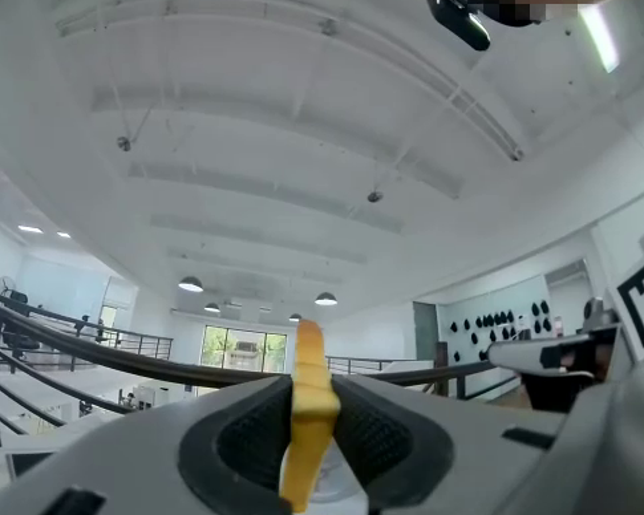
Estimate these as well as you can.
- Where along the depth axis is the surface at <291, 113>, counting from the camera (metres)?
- 2.181 m
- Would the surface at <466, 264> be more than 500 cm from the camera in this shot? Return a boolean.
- false
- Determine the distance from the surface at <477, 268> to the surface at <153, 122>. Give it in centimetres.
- 518.9 cm
